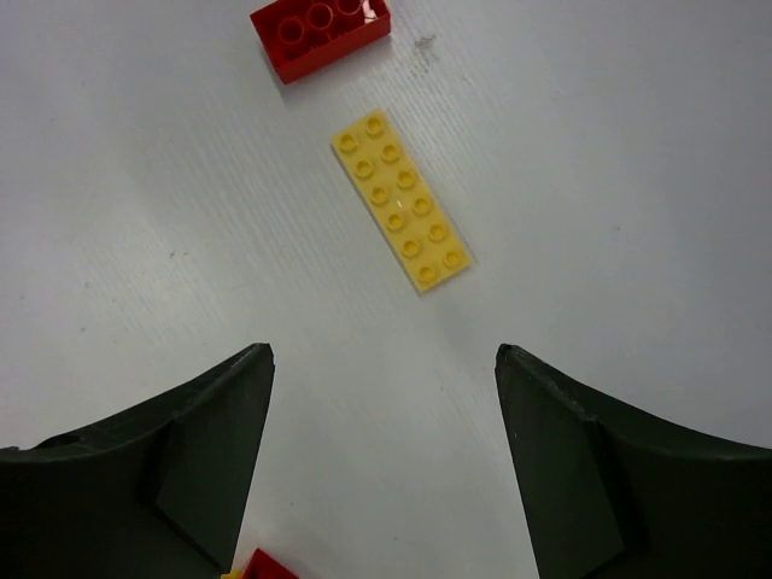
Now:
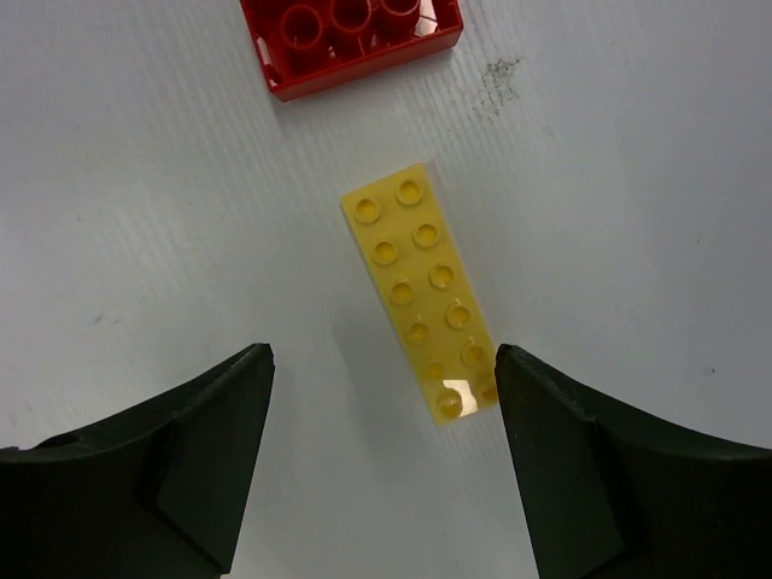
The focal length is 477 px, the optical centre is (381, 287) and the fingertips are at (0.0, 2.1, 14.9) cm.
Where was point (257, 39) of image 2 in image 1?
[265, 43]
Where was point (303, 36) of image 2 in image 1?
[292, 37]
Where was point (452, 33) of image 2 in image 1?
[386, 19]
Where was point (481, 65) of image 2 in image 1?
[411, 43]
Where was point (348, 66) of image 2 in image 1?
[322, 49]
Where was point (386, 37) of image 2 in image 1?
[344, 30]
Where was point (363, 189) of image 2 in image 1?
[344, 130]
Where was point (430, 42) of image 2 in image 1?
[373, 27]
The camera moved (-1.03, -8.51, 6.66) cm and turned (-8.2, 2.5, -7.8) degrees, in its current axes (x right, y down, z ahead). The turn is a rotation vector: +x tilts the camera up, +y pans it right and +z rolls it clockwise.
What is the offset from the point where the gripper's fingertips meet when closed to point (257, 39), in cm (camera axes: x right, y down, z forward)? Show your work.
In image 1: (265, 43)
Lens distortion: small
With the camera's turn undone = (265, 43) rotated by (8.2, -2.5, 7.8) degrees = (274, -71)
Parallax in y = -71 - 39 = -110 px
Pixels from centre = -71 - 287 = -358 px
Depth = (focal length × move down - pixels from centre × move ahead) / parallax = (477 × (-8.51) - (-358) × 6.66) / (-110) = (-4059.27 - (-2384.28)) / (-110) = -1674.99 / (-110) = 15.2 cm
Right of the camera = (x - centre x) × depth / focal length = (257 - 381) × 15.2 / 477 = -4.0 cm
Down from the camera = (y - centre y) × depth / focal length = (39 - 287) × 15.2 / 477 = -7.9 cm
From the fingertips = (right, down, depth) - fingertips = (-4.0, -7.9, 15.2) - (0.0, 2.1, 14.9) = (-4.0, -10.0, 0.3) cm
Would closing now pinch that exact spot? no
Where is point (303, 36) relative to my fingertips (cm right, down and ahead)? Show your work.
In image 1: (292, 37)
Lens distortion: small
With the camera's turn undone = (292, 37) rotated by (8.2, -2.5, 7.8) degrees = (304, -73)
Parallax in y = -73 - 36 = -109 px
Pixels from centre = -73 - 287 = -360 px
Depth = (focal length × move down - pixels from centre × move ahead) / parallax = (477 × (-8.51) - (-360) × 6.66) / (-109) = (-4059.27 - (-2397.6)) / (-109) = -1661.67 / (-109) = 15.2 cm
Right of the camera = (x - centre x) × depth / focal length = (303 - 381) × 15.2 / 477 = -2.5 cm
Down from the camera = (y - centre y) × depth / focal length = (36 - 287) × 15.2 / 477 = -8.0 cm
From the fingertips = (right, down, depth) - fingertips = (-2.5, -8.0, 15.2) - (0.0, 2.1, 14.9) = (-2.5, -10.1, 0.3) cm
Would closing now pinch that exact spot? no
